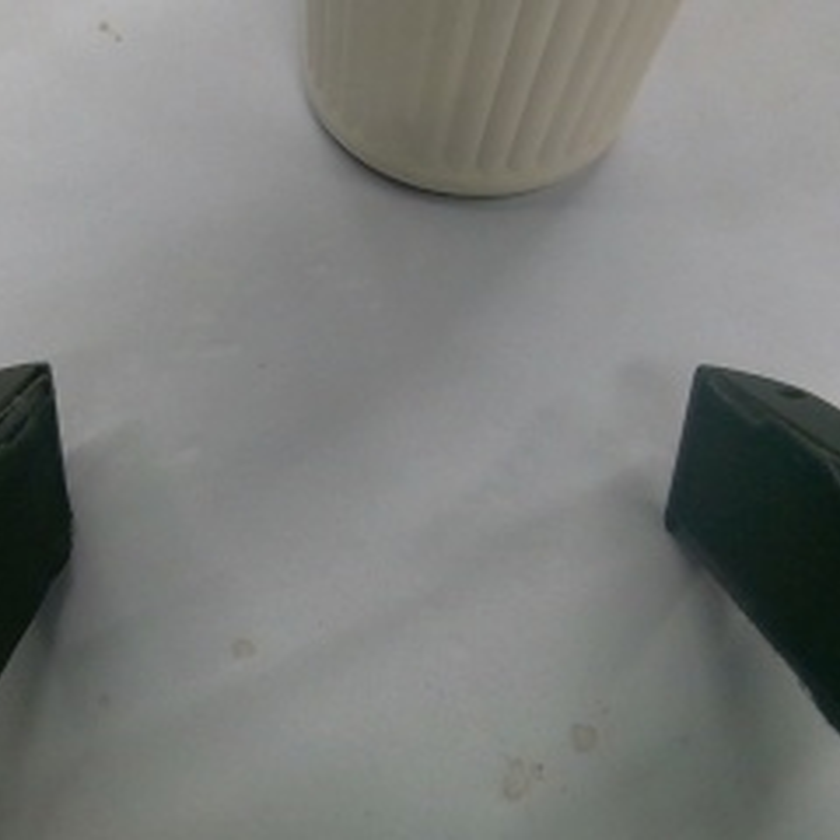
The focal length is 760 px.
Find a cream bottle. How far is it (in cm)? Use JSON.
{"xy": [491, 89], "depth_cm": 10.7}
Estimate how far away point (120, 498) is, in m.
0.10
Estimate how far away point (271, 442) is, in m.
0.11
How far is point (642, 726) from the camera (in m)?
0.09
